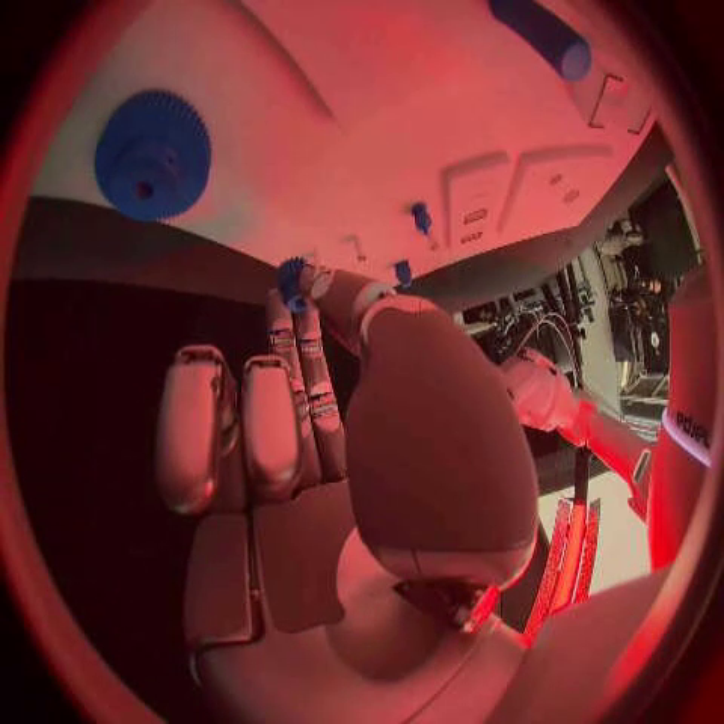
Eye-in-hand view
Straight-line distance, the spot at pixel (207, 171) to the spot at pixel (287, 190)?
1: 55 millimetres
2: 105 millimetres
1
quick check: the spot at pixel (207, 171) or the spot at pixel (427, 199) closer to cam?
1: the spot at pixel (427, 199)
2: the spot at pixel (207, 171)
2
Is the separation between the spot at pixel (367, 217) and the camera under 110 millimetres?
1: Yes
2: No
2
